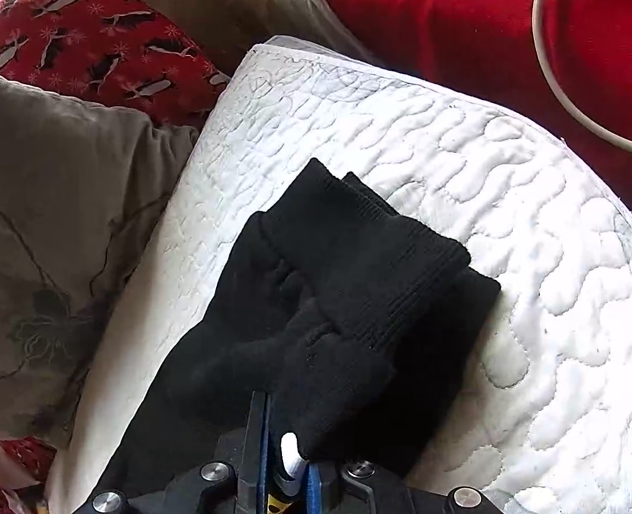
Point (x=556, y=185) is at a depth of 13 centimeters.
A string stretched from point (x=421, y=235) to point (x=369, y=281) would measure 2 centimeters.
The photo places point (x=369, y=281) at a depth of 11 centimeters.
